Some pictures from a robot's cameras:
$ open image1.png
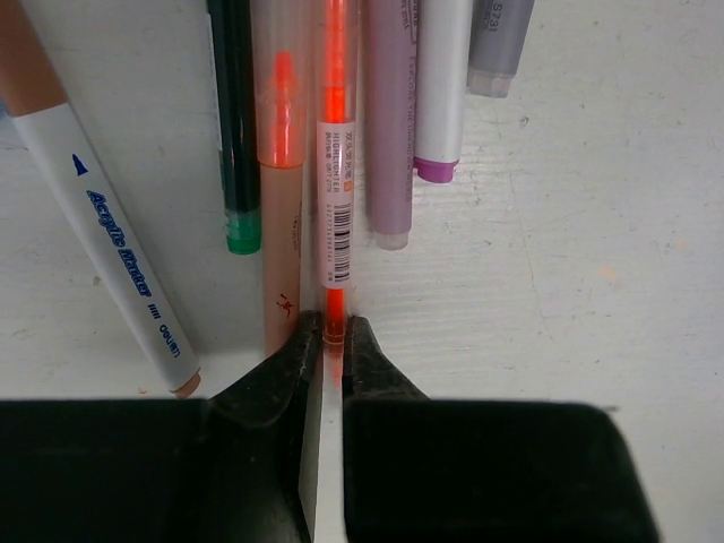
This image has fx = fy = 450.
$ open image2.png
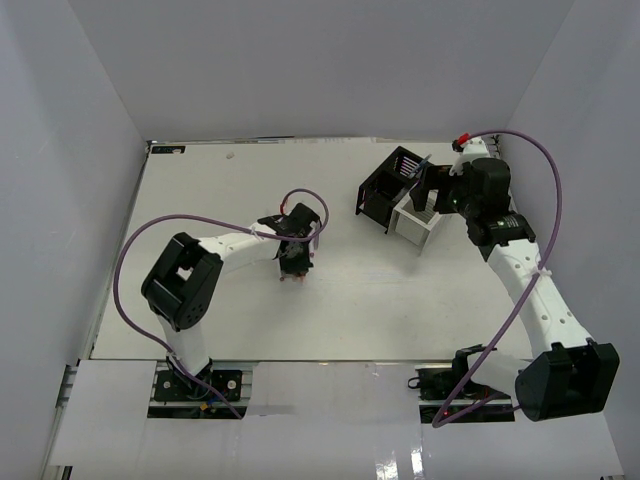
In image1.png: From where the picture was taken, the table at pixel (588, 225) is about fifteen centimetres away.
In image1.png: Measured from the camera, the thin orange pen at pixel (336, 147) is eleven centimetres away.
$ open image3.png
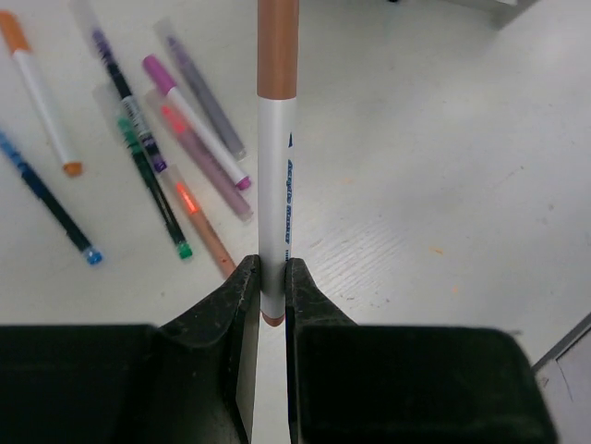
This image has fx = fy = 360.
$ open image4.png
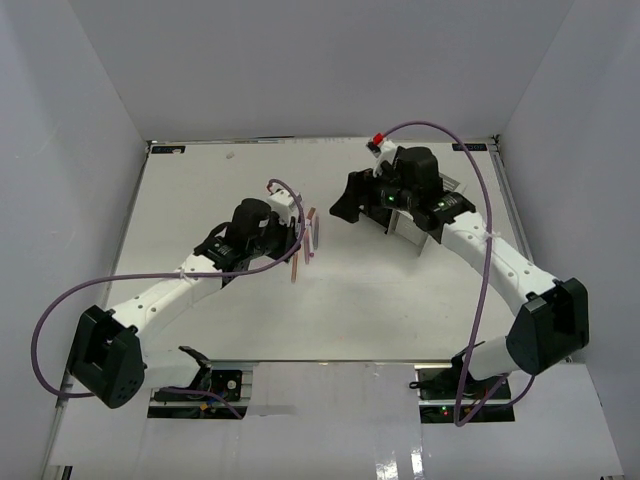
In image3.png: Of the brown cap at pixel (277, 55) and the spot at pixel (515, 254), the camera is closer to the brown cap at pixel (277, 55).
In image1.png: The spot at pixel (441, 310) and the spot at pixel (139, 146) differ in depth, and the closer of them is the spot at pixel (139, 146).
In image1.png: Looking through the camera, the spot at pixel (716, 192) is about fifteen centimetres away.
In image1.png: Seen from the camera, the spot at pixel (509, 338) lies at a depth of seventeen centimetres.
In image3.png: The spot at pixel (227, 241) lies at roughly twenty-eight centimetres from the camera.
